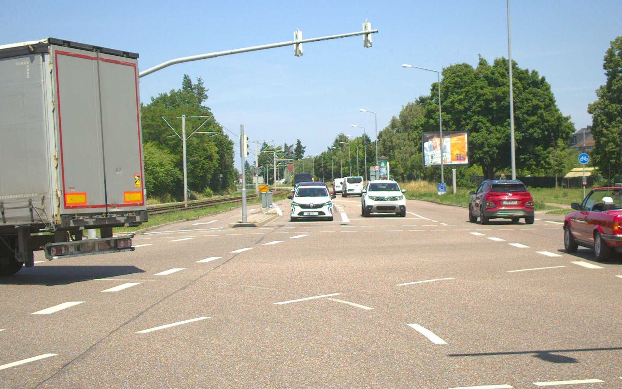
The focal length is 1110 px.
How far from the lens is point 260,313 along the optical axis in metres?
12.9

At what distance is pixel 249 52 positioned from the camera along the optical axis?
1432 inches

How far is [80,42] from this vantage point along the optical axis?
683 inches

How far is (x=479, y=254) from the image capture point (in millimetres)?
22269

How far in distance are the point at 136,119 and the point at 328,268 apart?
426 cm

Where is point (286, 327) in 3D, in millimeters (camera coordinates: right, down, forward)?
(-239, 1425, 11661)

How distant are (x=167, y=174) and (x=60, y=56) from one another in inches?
118

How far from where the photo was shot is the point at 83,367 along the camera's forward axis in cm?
941

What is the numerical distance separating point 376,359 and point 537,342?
179 cm

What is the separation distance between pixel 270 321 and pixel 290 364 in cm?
287

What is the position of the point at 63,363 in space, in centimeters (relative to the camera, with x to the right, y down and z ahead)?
(-212, 148, 955)

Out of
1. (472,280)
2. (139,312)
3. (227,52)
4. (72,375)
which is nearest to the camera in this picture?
(72,375)

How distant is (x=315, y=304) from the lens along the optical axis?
1388cm

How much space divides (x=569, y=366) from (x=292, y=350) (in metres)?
2.48

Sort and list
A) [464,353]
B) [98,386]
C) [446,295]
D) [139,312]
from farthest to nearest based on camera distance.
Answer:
[446,295], [139,312], [464,353], [98,386]

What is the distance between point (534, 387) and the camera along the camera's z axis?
817 centimetres

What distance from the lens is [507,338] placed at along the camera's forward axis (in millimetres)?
10605

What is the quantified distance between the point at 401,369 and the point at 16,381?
3054 millimetres

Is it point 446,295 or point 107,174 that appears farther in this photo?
point 107,174

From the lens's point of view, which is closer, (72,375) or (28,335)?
(72,375)

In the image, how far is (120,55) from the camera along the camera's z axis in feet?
60.0

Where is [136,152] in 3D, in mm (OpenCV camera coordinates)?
(-2893, -640, 18638)

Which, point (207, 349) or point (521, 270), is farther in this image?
point (521, 270)
